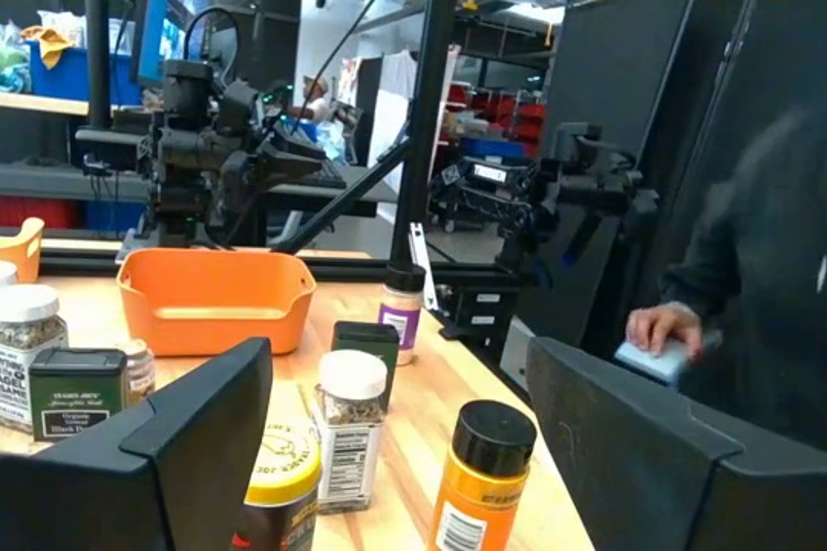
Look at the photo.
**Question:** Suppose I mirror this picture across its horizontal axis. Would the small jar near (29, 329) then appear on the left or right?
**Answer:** left

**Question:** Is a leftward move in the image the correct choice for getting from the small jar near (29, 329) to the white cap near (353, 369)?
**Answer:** no

